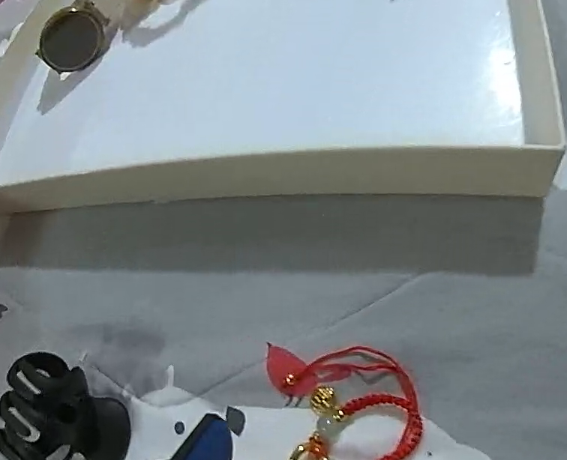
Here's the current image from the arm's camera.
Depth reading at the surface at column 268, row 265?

17.5 centimeters

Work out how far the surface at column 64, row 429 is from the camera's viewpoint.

14.6 centimeters

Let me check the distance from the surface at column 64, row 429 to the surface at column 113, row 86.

18.9 centimeters

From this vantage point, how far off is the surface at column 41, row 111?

27.6 centimeters

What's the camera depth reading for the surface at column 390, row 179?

15.9 centimeters

